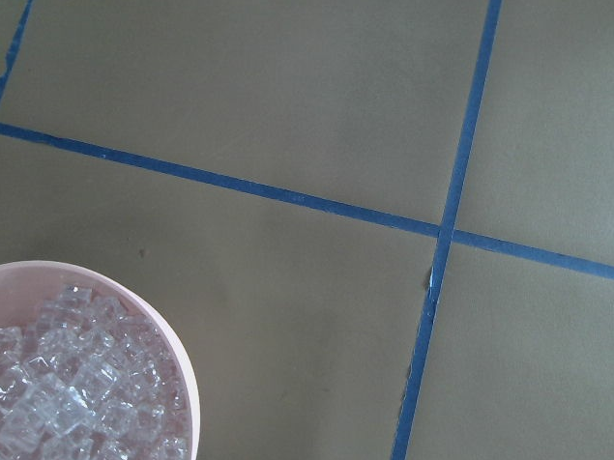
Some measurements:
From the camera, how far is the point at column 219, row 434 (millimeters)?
The depth is 339 millimeters.
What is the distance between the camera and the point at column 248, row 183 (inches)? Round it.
It's roughly 14 inches from the lens.
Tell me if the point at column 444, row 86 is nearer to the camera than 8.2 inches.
no
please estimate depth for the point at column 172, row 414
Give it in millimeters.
306 millimeters.
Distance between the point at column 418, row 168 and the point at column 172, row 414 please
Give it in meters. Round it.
About 0.26 meters, straight-line.
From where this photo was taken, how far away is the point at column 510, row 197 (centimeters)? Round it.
The camera is 35 centimeters from the point at column 510, row 197.
